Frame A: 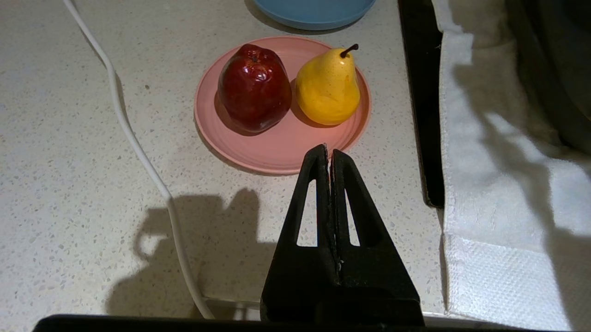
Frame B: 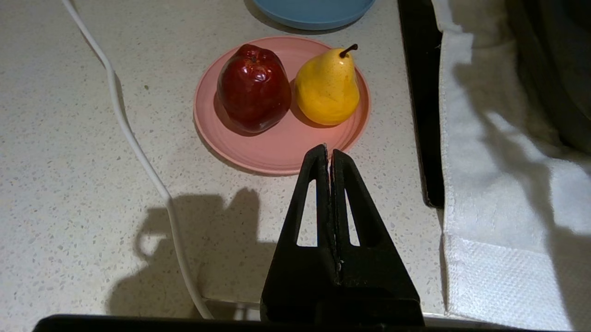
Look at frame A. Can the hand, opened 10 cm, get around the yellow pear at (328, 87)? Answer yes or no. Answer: Yes
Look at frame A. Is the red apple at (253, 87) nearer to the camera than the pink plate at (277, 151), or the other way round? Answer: The red apple
